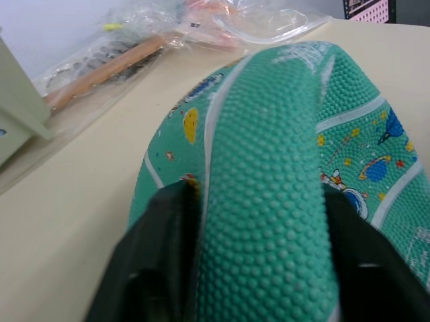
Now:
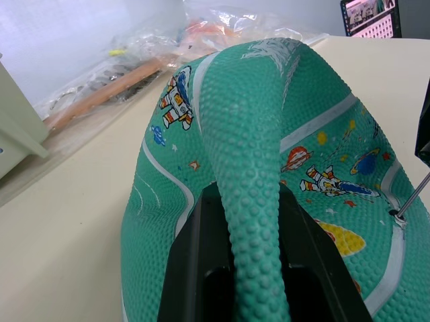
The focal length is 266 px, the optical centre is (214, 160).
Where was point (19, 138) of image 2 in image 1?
[22, 119]
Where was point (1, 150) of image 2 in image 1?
[4, 132]
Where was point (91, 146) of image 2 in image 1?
[95, 128]
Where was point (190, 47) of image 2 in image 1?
[193, 25]
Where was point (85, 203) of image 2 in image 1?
[98, 187]
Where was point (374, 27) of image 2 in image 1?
[371, 10]
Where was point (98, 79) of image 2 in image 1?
[94, 56]
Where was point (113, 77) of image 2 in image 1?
[110, 54]
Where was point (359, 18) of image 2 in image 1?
[358, 0]
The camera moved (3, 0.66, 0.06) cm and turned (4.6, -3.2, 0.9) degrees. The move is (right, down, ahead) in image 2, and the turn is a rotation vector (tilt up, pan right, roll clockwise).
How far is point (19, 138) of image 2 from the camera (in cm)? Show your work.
In image 1: (22, 119)
Lens distortion: small
Corrected for the turn = (22, 119) rotated by (-4.6, 3.2, -0.9) degrees = (45, 145)
Shift in x = 45 - 19 = 26 px
Pixels from centre = 45 - 214 = -169 px
Depth = (focal length · move right - pixels from centre · move ahead) / shift = (266 · 3 - (-169) · 0.06) / 26 = (798 - (-10.14)) / 26 = 808.14 / 26 = 31.1 cm
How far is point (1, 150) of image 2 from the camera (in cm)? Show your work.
In image 1: (4, 132)
Lens distortion: too large to triangulate
Estimated depth ≈ 29.7 cm
